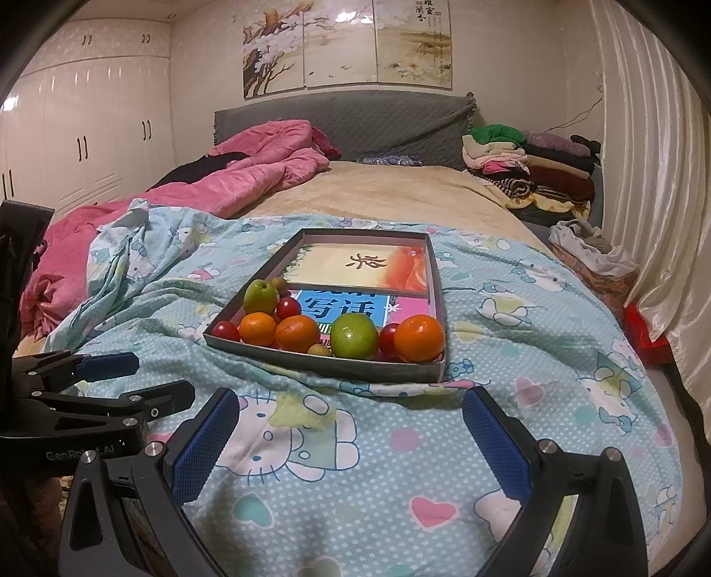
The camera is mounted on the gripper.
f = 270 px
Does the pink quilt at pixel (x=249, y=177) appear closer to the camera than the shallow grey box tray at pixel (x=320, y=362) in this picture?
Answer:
no
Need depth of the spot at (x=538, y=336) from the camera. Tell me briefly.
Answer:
That's 0.24m.
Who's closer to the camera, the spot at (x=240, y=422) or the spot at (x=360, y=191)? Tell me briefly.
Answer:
the spot at (x=240, y=422)
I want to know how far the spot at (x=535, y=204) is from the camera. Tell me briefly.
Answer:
Somewhere near 1.21m.
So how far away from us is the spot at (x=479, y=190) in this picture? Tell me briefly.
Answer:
Estimated at 0.90m.
